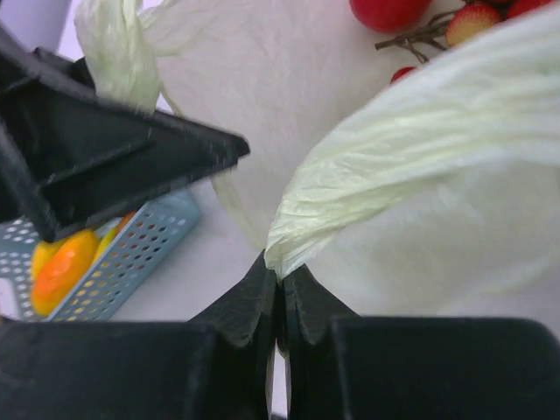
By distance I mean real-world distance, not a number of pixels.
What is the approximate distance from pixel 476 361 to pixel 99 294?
0.46m

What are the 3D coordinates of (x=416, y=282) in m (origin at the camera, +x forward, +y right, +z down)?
(0.288, 0.105, 0.055)

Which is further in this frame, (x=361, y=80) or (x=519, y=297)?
(x=361, y=80)

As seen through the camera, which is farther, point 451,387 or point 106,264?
point 106,264

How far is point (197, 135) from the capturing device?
0.17 metres

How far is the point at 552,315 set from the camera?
0.25 metres

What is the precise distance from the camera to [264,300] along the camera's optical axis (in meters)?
0.09

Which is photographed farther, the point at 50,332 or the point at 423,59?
the point at 423,59

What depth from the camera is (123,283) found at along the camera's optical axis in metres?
0.44

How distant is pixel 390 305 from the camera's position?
29.4 cm

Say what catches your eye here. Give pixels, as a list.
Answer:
- plastic bag [444, 131]

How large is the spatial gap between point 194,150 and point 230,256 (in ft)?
0.80

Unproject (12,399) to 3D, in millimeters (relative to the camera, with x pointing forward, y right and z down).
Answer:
(29, -20, 14)

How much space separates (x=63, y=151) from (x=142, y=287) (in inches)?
12.88

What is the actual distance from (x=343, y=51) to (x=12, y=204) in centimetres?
31.6

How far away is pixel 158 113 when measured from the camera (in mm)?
167

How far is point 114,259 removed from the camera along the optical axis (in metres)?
0.39

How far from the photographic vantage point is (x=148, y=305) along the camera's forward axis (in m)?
0.45
